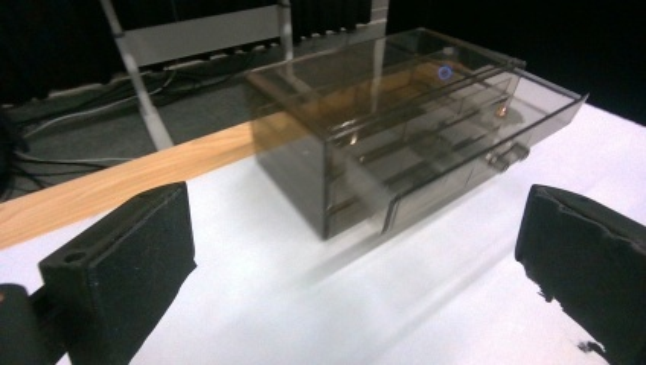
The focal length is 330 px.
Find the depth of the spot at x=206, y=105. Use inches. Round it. It's about 68 inches away.
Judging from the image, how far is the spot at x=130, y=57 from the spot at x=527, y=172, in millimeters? Somewhere around 1555 millimeters.
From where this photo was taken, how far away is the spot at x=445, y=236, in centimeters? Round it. Depth: 29 centimeters.
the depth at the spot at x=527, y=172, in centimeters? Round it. 36 centimeters from the camera.
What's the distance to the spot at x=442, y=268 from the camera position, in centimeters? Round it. 27 centimeters or so.
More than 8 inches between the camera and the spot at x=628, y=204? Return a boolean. true
